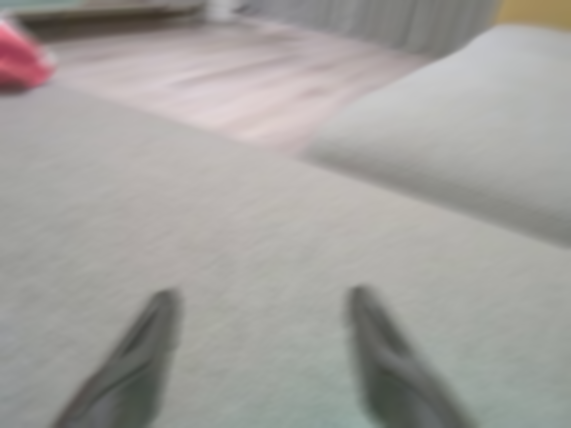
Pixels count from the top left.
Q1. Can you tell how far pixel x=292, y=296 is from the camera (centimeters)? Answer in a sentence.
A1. The scene depth at pixel x=292, y=296 is 15.9 centimeters.

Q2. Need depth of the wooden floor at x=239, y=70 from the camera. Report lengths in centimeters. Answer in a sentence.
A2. The image puts the wooden floor at x=239, y=70 at a depth of 211.5 centimeters.

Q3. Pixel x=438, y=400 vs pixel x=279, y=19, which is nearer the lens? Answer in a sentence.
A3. Between pixel x=438, y=400 and pixel x=279, y=19, the one that comes first in depth is pixel x=438, y=400.

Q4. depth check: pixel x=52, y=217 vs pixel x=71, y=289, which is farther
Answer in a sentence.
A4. Ranking pixel x=52, y=217 and pixel x=71, y=289 by depth, the farther comes out as pixel x=52, y=217.

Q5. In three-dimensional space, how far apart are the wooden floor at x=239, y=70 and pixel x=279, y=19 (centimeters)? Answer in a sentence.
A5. The straight-line distance between the wooden floor at x=239, y=70 and pixel x=279, y=19 is 196.2 centimeters.

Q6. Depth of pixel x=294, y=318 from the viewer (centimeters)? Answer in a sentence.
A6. The depth of pixel x=294, y=318 is 14.8 centimeters.

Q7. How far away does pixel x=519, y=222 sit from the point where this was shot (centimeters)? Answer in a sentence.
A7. Pixel x=519, y=222 is at a depth of 40.6 centimeters.

